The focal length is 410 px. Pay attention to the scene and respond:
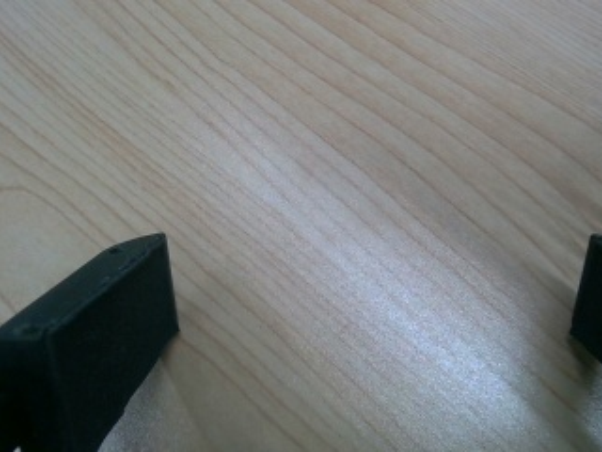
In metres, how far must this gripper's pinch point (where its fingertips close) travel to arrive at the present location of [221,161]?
0.049

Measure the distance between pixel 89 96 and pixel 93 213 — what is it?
43 millimetres

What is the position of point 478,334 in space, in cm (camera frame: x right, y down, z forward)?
(4.1, 2.5, 9.2)

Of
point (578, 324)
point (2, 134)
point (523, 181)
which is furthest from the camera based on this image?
point (2, 134)

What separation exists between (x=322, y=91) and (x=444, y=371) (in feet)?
0.289

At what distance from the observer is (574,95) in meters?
0.120

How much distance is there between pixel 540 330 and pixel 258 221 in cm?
7.4

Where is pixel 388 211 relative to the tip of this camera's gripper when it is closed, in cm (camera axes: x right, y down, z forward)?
(0.5, -1.0, -0.4)

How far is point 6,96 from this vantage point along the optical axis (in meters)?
0.136

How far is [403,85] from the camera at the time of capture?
4.99 inches

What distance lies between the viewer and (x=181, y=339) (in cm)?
9.7

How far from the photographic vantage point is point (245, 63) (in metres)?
0.136

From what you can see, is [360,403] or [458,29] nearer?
[360,403]

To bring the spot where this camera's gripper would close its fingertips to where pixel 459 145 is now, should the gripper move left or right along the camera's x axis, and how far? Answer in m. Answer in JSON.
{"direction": "right", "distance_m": 0.028}

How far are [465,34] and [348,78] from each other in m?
0.045

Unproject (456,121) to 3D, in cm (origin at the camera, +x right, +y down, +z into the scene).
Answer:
(4.7, -3.1, 11.9)

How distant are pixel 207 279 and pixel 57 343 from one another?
48 millimetres

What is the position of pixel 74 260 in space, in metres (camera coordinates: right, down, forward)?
(-0.057, 0.009, 0.109)

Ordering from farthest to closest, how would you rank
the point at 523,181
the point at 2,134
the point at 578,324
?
the point at 2,134, the point at 523,181, the point at 578,324

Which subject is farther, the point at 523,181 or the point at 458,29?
the point at 458,29

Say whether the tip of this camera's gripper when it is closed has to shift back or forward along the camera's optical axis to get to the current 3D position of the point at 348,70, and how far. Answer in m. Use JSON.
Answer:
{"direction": "forward", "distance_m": 0.020}

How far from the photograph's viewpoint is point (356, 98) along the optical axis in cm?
12.6

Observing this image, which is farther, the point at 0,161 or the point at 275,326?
the point at 0,161

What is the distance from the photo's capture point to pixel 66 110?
0.433 ft

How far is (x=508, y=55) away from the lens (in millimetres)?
129

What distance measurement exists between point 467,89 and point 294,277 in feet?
0.265

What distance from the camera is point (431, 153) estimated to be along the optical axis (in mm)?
115
